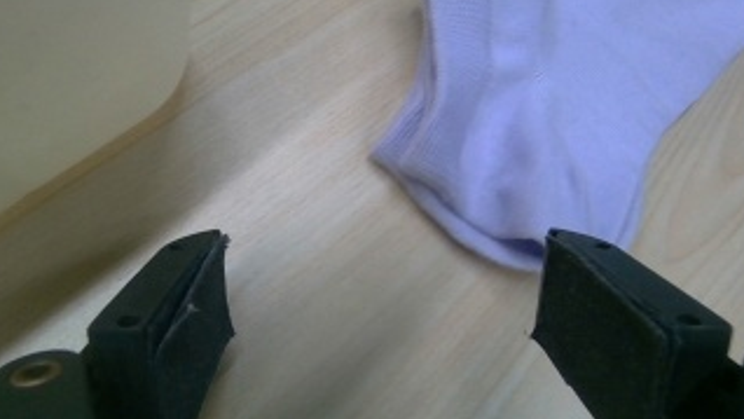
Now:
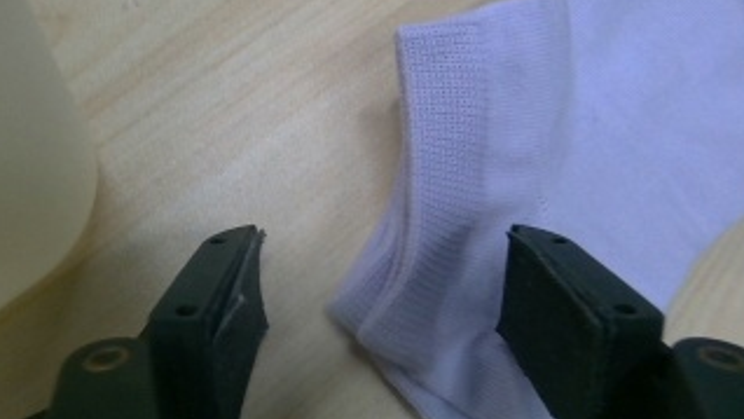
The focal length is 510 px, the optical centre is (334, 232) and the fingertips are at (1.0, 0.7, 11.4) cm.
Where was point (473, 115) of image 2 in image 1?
out of view
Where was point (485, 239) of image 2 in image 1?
[495, 101]
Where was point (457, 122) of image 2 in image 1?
[467, 3]
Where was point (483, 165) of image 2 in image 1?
[490, 38]
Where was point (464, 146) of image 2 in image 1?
[474, 21]
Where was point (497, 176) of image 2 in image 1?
[501, 49]
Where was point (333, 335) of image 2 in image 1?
[376, 179]
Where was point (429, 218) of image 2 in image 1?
[452, 75]
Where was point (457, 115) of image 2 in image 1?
out of view
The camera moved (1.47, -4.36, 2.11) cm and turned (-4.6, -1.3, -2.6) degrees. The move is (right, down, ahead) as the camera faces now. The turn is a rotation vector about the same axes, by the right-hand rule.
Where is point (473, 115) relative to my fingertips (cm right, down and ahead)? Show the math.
In image 1: out of view, so can't triangulate
Depth ≈ 10.2 cm
Right of the camera = (x − centre x) × depth ÷ focal length = (473 − 334) × 10.2 ÷ 510 = 2.8 cm
Down from the camera = (y − centre y) × depth ÷ focal length = (115 − 232) × 10.2 ÷ 510 = -2.3 cm
From the fingertips = (right, down, depth) − fingertips = (2.8, -2.3, 10.2) − (1.0, 0.7, 11.4) = (1.8, -3.0, -1.2) cm
Between the fingers? no
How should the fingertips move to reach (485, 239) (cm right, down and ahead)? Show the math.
In image 1: (495, 101)
Lens distortion: small
Without the rotation = (495, 101) rotated by (4.6, 1.3, 2.6) degrees = (519, 63)
Parallax in y = 63 − 239 = -176 px
Pixels from centre = 63 − 232 = -169 px
Depth = (focal length × move down − pixels from centre × move ahead) ÷ parallax = (510 × (-4.36) − (-169) × 2.11) ÷ (-176) = (-2223.6 − (-356.59)) ÷ (-176) = -1867.01 ÷ (-176) = 10.6 cm
Right of the camera = (x − centre x) × depth ÷ focal length = (485 − 334) × 10.6 ÷ 510 = 3.1 cm
Down from the camera = (y − centre y) × depth ÷ focal length = (239 − 232) × 10.6 ÷ 510 = 0.1 cm
From the fingertips = (right, down, depth) − fingertips = (3.1, 0.1, 10.6) − (1.0, 0.7, 11.4) = (2.1, -0.6, -0.8) cm
Between the fingers? maybe
